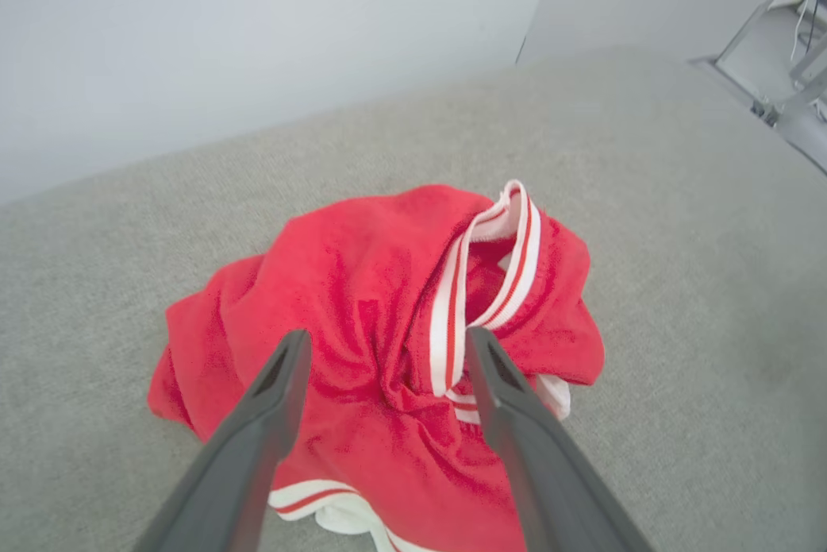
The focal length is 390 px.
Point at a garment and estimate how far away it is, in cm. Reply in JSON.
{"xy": [356, 302], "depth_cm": 17.3}
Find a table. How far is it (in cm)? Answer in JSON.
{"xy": [721, 278], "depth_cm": 31.1}
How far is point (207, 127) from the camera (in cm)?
46.5
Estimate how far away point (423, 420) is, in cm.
17.4
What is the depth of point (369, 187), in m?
0.306
